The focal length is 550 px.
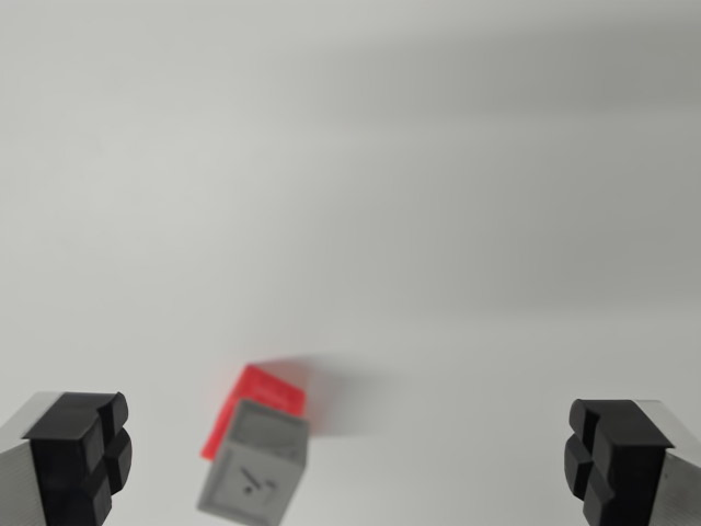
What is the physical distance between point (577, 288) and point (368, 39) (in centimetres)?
23.8

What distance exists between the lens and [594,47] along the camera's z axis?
37.5cm

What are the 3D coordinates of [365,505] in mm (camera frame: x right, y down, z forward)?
(7, 208, 481)

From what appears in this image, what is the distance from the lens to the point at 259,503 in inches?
13.90

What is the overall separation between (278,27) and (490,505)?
0.416 metres

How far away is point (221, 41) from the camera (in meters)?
0.376

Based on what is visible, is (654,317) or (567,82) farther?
(654,317)

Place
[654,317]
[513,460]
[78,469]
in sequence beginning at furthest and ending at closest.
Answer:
1. [513,460]
2. [654,317]
3. [78,469]

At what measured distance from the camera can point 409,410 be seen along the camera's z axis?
0.455m

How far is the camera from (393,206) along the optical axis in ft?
1.336

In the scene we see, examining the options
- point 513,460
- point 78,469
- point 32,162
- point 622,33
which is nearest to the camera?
point 78,469

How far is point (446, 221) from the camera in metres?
0.410

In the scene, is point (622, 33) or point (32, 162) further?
point (32, 162)

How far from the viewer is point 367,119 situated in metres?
0.390

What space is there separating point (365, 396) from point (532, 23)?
30.0cm

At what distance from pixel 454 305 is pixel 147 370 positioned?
0.250m

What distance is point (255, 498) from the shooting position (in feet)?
1.156

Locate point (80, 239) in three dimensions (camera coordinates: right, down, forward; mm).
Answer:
(-207, -19, 417)

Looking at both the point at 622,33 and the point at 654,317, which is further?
the point at 654,317

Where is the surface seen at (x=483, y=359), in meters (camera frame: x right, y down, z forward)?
(0.100, 0.076, 0.442)

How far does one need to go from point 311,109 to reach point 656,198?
25.6cm

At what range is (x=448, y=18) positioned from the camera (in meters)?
0.371

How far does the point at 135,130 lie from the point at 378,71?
0.176 m
